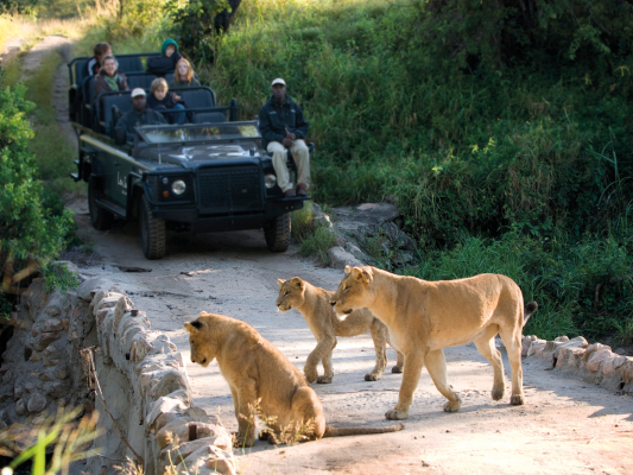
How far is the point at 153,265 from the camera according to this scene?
19.5 meters

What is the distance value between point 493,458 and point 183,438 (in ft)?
5.44

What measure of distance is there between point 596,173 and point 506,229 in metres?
1.80

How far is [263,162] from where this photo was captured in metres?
19.6

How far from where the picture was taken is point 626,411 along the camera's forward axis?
10.5 metres

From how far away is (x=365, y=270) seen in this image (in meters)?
9.85

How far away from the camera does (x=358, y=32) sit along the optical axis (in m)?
36.1

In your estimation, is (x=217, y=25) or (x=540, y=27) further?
(x=217, y=25)

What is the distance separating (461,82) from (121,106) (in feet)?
31.2

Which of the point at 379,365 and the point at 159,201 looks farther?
the point at 159,201

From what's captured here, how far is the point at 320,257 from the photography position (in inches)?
781

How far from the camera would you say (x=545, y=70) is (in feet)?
99.4

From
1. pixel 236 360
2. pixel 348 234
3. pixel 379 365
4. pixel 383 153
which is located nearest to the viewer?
pixel 236 360

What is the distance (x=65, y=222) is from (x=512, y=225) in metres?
6.88

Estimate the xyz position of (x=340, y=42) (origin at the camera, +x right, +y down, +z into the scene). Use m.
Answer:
(0.56, -4.62, 35.78)

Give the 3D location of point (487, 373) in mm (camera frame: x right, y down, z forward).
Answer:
(1462, 1162, 12934)

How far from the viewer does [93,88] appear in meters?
23.6

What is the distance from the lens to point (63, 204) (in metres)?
21.9

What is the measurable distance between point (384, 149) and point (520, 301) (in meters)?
17.6

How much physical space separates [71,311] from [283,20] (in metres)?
22.4

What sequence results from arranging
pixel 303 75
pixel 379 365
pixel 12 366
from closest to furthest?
pixel 379 365
pixel 12 366
pixel 303 75

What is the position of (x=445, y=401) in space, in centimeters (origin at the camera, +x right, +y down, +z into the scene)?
(95, 121, 1109)

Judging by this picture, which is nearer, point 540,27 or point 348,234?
point 348,234
